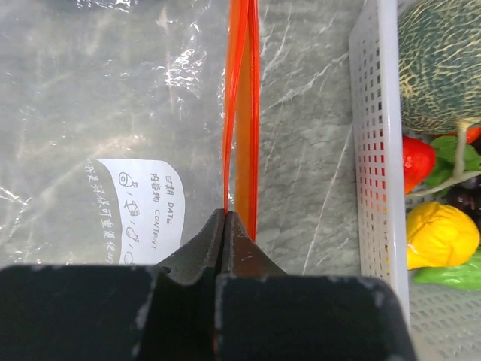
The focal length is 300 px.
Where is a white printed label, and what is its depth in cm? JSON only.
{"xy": [149, 189], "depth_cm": 27.3}
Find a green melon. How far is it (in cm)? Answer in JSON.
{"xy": [440, 30], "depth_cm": 20.6}
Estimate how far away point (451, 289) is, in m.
0.31
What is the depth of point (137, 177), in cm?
27.0
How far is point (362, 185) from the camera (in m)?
0.29
